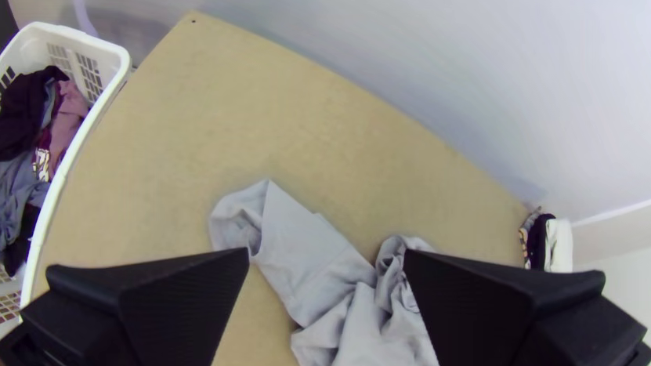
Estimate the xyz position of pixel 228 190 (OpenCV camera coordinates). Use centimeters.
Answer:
(-12.5, 0.9, 33.2)

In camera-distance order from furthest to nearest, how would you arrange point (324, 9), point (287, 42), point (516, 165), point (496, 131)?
1. point (516, 165)
2. point (496, 131)
3. point (287, 42)
4. point (324, 9)

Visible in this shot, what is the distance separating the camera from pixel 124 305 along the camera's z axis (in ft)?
0.128

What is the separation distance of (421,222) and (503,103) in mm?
331

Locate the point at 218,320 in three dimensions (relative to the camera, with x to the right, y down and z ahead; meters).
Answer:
(-0.036, 0.047, 0.079)

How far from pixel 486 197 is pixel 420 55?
0.363 metres

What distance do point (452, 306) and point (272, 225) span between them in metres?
0.267

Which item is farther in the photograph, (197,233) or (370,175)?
(370,175)

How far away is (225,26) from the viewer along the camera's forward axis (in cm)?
39.5

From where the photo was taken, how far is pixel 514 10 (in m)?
0.294

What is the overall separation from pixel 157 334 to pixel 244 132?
13.37 inches

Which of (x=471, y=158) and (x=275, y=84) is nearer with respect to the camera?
(x=275, y=84)

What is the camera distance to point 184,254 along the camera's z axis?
28.6cm

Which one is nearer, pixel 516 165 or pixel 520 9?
pixel 520 9

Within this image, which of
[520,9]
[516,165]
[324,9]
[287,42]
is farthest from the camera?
[516,165]

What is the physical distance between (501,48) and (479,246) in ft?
1.349

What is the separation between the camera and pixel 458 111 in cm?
55.4

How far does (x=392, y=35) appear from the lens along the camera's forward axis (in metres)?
0.438

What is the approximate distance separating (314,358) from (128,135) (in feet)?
1.244

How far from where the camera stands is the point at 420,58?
465mm

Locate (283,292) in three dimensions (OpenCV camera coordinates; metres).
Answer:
(-0.050, 0.130, 0.300)

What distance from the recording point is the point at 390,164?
1.500 feet

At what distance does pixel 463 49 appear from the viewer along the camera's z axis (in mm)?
413
